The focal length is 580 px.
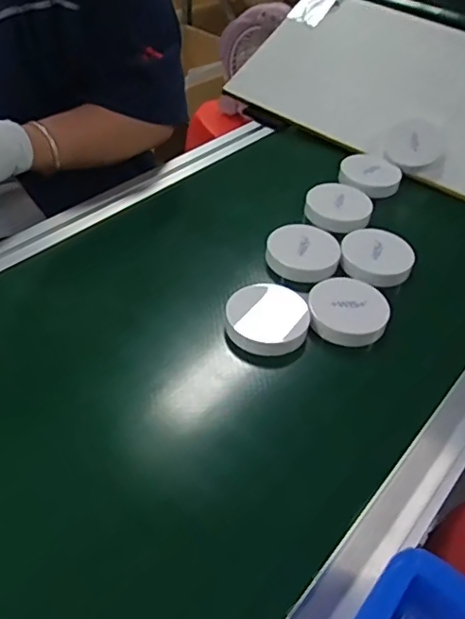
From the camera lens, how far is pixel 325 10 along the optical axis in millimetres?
918

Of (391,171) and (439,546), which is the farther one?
(439,546)

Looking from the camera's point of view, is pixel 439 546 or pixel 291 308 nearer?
pixel 291 308

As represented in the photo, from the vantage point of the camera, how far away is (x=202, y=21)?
2543 mm

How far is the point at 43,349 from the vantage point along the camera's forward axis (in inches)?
30.20

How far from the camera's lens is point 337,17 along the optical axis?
2.998 ft

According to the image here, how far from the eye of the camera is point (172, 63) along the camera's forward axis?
0.716m

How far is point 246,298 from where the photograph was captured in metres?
0.527

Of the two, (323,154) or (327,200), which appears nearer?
(327,200)

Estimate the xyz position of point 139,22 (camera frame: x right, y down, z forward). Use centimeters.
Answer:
(-10.6, -32.8, 66.0)

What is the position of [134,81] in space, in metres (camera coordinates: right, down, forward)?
(-0.115, -0.270, 0.685)

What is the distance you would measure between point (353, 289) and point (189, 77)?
1.643 metres

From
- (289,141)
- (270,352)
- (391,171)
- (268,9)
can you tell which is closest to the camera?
(270,352)

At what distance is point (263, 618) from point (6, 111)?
660mm

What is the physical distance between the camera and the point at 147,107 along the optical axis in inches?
28.02

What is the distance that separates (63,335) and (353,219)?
398 mm

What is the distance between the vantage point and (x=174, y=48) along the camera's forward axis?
0.707 metres

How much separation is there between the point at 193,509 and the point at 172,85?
21.18 inches

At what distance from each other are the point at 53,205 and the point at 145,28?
236 millimetres

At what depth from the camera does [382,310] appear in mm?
547

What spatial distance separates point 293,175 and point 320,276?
225 millimetres

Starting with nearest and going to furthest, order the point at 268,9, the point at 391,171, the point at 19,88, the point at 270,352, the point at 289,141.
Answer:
1. the point at 270,352
2. the point at 19,88
3. the point at 391,171
4. the point at 289,141
5. the point at 268,9

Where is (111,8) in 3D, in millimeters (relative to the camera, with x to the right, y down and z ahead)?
(-132, -330, 634)
